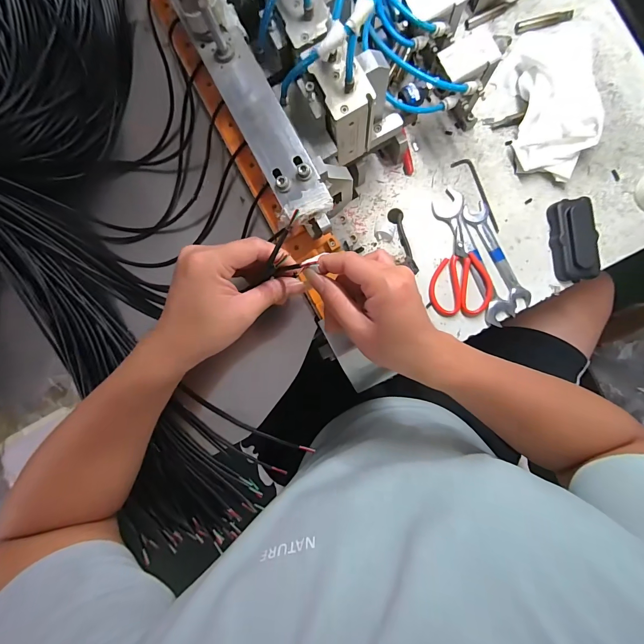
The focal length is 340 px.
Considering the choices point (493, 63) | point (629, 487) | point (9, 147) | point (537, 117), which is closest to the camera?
point (629, 487)

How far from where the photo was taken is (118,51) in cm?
37.5

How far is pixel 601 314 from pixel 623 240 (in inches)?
6.40

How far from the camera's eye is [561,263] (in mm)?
454

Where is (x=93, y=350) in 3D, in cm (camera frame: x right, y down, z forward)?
(-24.2, 3.0, 36.0)

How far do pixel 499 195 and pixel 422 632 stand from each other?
1.597ft

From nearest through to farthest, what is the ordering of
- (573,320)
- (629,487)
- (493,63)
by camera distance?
1. (629,487)
2. (493,63)
3. (573,320)

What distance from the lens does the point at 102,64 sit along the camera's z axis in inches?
14.47

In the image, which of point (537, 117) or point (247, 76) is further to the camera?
point (537, 117)

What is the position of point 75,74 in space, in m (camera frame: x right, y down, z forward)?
(-0.252, -0.254, 0.349)

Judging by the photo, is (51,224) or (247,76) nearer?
(247,76)

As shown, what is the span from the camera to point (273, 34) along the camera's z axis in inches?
12.41

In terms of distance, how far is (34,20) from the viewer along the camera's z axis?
33.9 centimetres

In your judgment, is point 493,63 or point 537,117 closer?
point 493,63

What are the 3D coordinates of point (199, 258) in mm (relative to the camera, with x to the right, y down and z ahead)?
(-89, -46, 247)

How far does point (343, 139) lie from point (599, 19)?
0.44m

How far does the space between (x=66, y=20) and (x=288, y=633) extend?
1.872ft

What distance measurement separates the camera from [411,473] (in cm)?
29.8

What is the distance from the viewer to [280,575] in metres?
0.23

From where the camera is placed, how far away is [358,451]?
1.172ft

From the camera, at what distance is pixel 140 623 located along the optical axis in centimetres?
22.3

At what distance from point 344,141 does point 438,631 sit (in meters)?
0.39

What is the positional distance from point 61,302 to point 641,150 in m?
0.73
